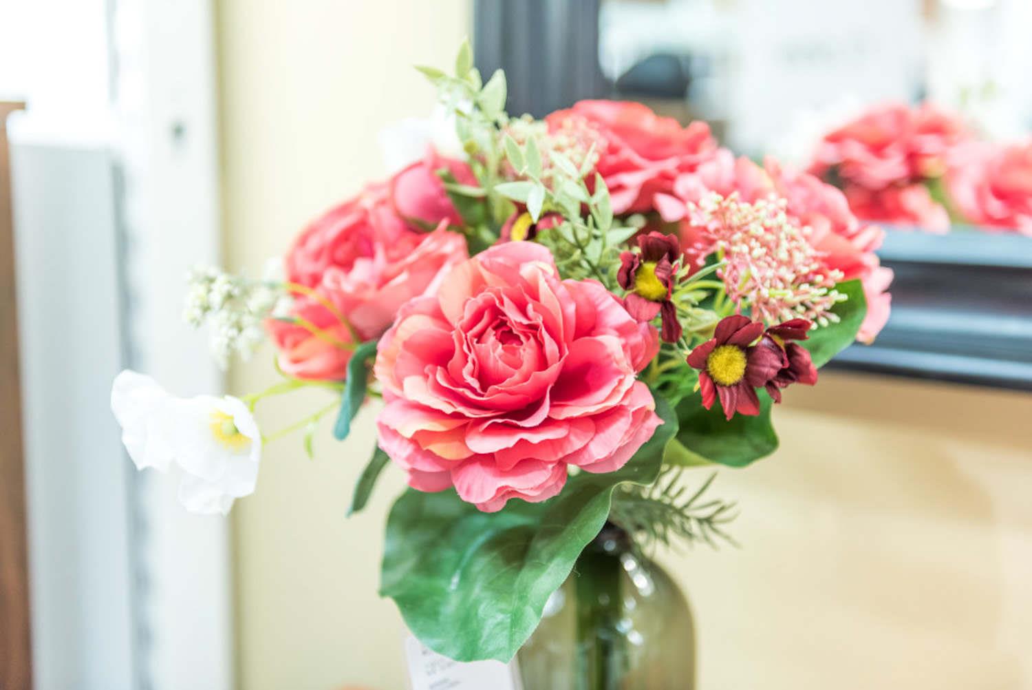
More than 1 centimetre wide: is that true of the fern-like green sprig located at [672, 512]? Answer yes or no.
=> Yes.
More than 5 centimetres wide: is that true of the pink peony bloom located at [513, 380]? Answer yes or no.
=> Yes.
The white poppy flower located at [190, 440] — how long is it? Reply in plain English.
=> Approximately 6.3 centimetres.
